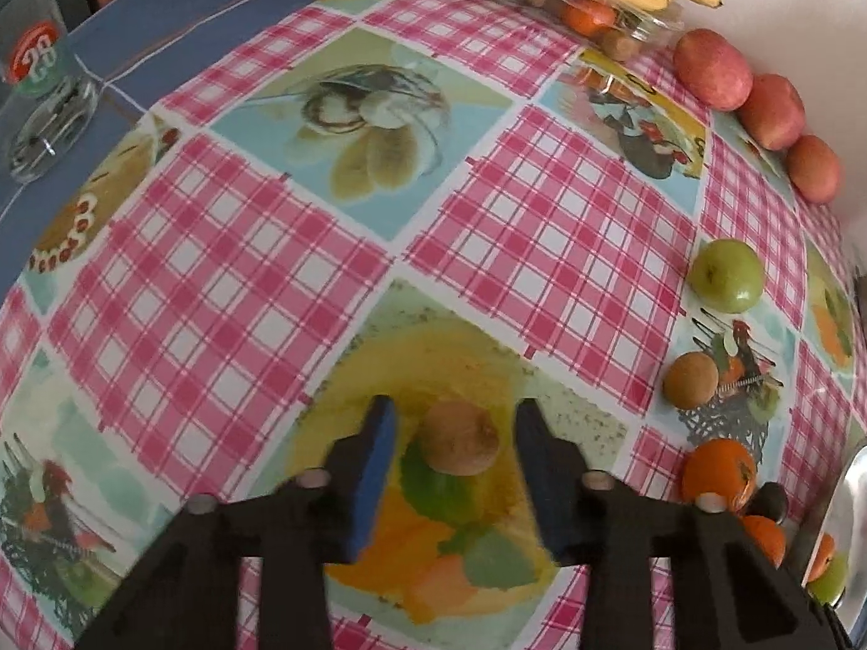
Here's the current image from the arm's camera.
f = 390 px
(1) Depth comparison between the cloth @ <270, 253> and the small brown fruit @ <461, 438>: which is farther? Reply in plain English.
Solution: Of the cloth @ <270, 253> and the small brown fruit @ <461, 438>, the one farther from the camera is the cloth.
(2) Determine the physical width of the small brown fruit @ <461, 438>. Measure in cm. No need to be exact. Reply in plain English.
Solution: For the small brown fruit @ <461, 438>, the width is 3cm.
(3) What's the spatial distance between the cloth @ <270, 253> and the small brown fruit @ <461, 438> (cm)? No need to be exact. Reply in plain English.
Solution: Between the cloth @ <270, 253> and the small brown fruit @ <461, 438>, the distance is 10cm.
